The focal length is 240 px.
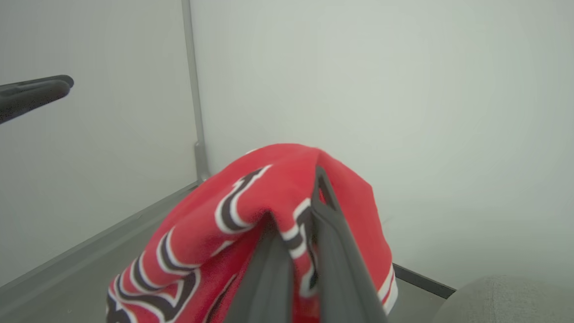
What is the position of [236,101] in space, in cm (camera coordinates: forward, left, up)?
(82.3, 16.2, 19.2)

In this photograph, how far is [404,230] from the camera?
59.6 centimetres

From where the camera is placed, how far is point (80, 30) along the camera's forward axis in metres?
0.59

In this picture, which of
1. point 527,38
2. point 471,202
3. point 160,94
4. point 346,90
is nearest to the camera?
point 527,38

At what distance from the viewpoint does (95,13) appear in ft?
2.02

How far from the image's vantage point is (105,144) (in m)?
0.68

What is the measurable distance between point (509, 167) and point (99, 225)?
1012 mm

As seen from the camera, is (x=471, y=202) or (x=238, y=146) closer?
(x=471, y=202)

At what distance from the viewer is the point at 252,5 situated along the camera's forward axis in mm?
712

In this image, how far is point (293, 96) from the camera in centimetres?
70.2

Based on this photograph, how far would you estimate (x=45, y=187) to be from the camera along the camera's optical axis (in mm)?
558

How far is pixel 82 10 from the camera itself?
58.3 centimetres

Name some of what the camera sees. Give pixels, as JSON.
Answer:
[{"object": "fabric", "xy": [201, 236]}]

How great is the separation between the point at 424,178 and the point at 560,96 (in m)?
0.26

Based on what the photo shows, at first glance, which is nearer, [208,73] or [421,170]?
[421,170]

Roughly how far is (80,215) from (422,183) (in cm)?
87.5

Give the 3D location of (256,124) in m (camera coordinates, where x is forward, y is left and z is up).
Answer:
(0.803, 0.094, 0.116)

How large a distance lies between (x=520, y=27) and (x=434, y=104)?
17.7 cm
